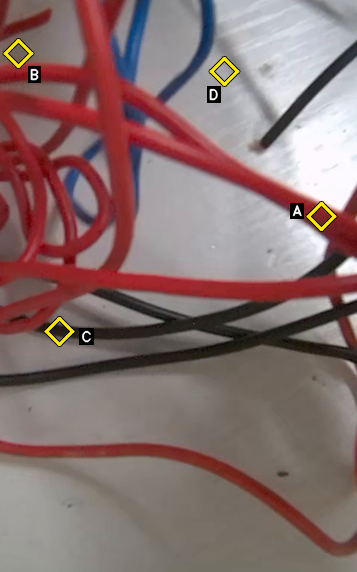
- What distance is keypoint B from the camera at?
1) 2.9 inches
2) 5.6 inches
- 2)
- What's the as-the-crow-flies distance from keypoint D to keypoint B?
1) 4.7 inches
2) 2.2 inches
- 2)
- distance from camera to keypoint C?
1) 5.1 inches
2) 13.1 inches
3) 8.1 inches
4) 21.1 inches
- 1)
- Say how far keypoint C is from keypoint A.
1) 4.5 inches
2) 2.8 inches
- 2)
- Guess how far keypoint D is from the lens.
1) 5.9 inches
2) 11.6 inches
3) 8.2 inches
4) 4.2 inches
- 1)
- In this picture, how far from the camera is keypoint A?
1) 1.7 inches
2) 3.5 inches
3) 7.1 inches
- 2)
